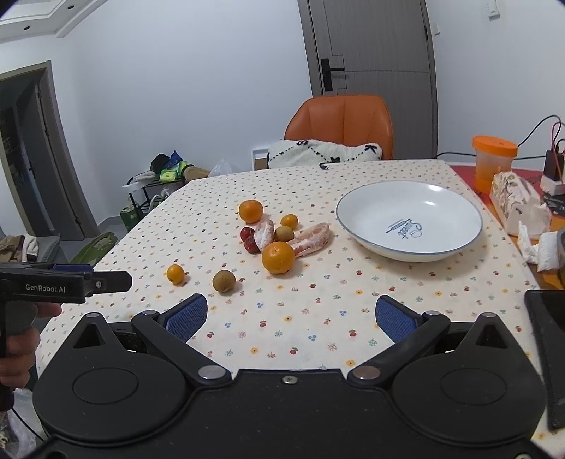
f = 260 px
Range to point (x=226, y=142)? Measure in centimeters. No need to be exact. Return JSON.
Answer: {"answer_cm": 188}
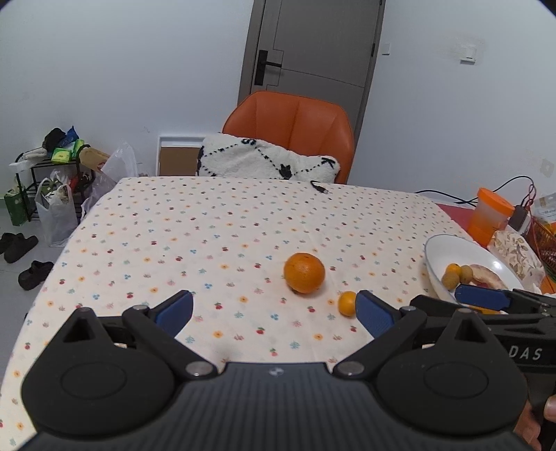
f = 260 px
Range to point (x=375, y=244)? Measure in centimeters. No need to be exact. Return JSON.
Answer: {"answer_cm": 36}
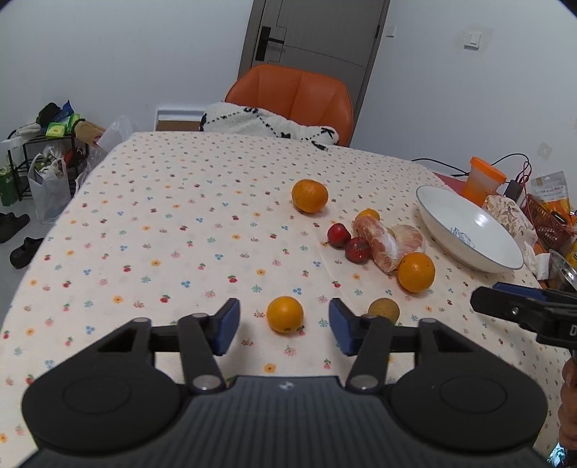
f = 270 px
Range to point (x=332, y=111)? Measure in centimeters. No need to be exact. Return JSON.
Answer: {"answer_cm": 88}
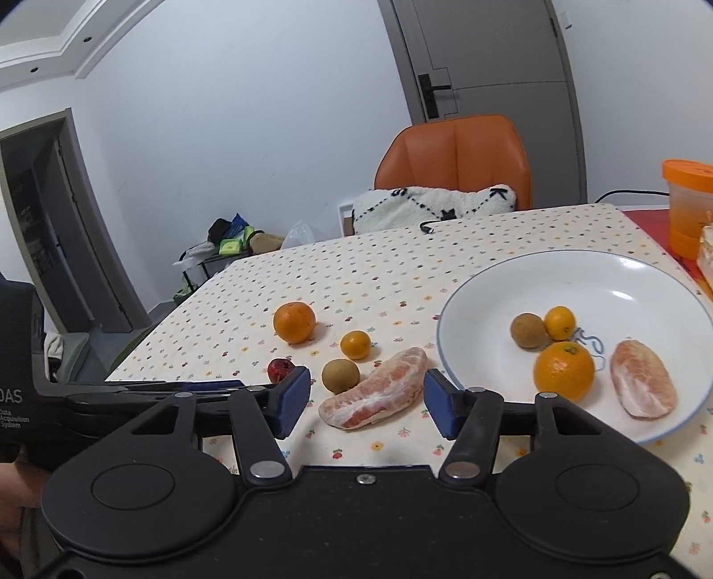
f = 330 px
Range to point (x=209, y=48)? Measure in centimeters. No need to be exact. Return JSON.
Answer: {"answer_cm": 141}
